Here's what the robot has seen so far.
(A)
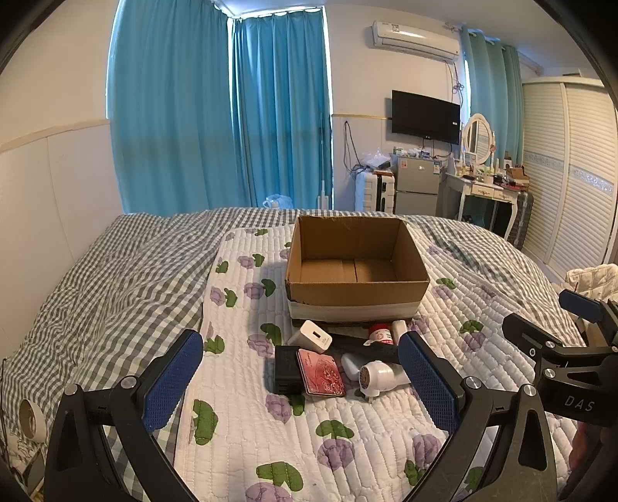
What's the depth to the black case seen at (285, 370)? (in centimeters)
About 28.6 cm.
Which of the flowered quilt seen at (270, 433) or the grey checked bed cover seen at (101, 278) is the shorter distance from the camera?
The flowered quilt.
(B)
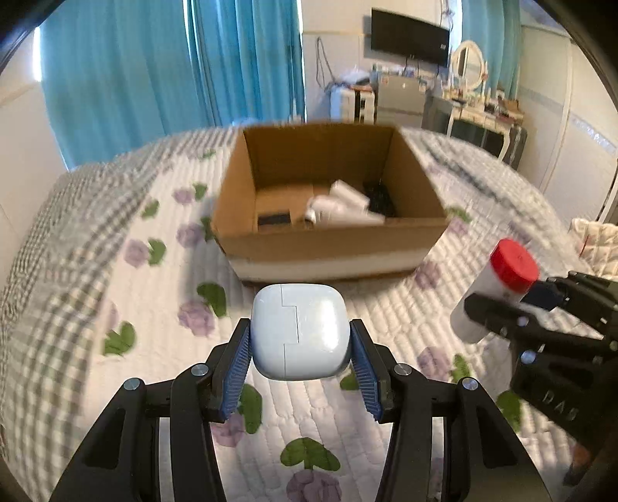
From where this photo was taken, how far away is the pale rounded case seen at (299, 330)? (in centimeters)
About 10.1 cm.
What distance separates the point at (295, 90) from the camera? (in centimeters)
About 167.3 cm.
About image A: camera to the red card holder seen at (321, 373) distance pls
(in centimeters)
About 28.8 cm.
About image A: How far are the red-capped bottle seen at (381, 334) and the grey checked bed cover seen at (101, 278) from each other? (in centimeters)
About 70.1 cm.
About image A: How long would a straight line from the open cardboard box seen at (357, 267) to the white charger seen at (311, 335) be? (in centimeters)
About 22.3 cm.
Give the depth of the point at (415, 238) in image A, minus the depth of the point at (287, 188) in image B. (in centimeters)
23.1 cm.
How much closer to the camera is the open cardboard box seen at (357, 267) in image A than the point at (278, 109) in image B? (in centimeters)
131.2 cm.
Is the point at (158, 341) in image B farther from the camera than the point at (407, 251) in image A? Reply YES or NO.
NO.
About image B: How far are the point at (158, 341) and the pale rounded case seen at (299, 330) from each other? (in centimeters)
About 16.3 cm.
